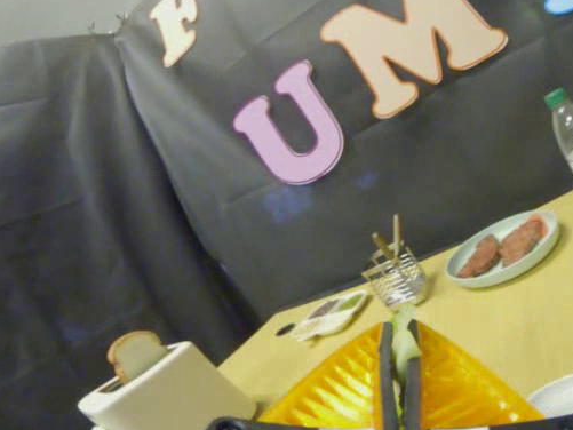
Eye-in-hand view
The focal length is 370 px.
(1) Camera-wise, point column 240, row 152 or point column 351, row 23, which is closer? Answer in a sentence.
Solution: From the camera's viewpoint, the closer of point column 240, row 152 and point column 351, row 23 is point column 351, row 23.
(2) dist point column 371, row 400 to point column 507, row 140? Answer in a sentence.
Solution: The real-world distance between point column 371, row 400 and point column 507, row 140 is approximately 0.823 meters.
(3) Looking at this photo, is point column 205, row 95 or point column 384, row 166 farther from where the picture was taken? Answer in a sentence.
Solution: Given point column 205, row 95 and point column 384, row 166, the farther one from the lens is point column 205, row 95.
